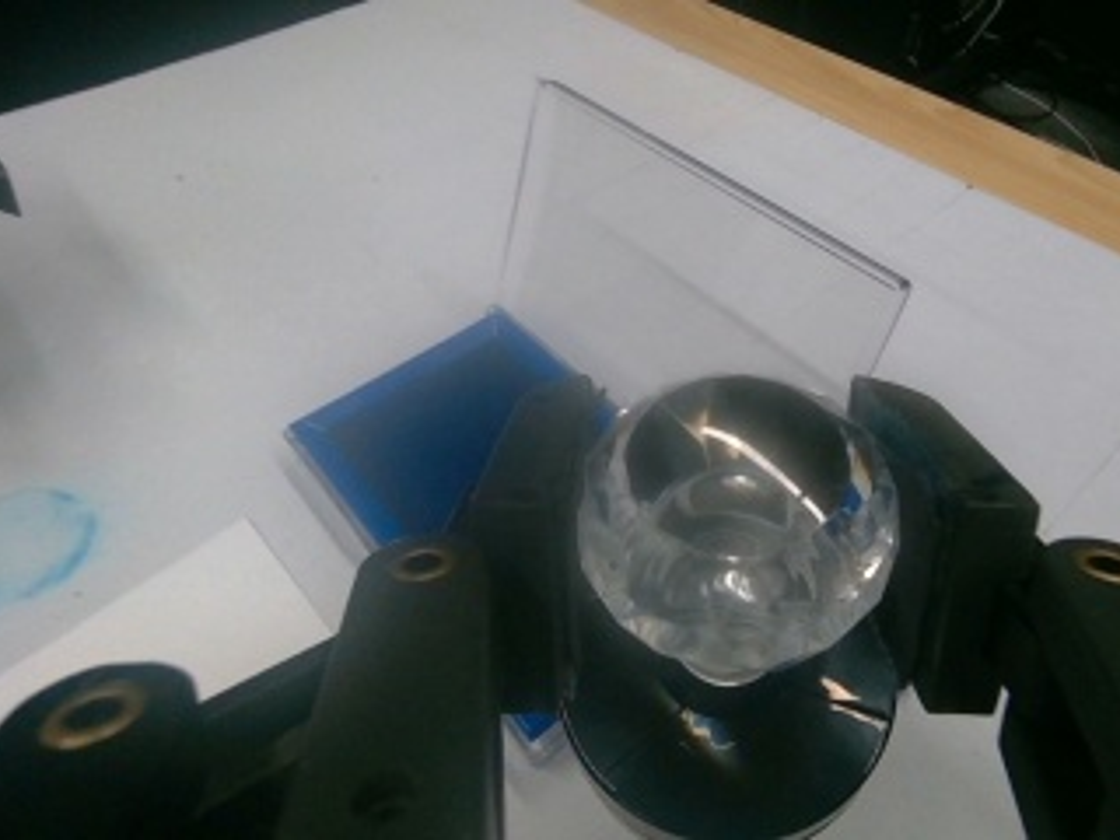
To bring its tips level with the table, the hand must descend eleven centimetres.
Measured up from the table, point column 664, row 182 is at eight centimetres.
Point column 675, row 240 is seven centimetres above the table.
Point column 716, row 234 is eight centimetres above the table.
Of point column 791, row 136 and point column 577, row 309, point column 791, row 136 is lower.
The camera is twenty centimetres above the table.
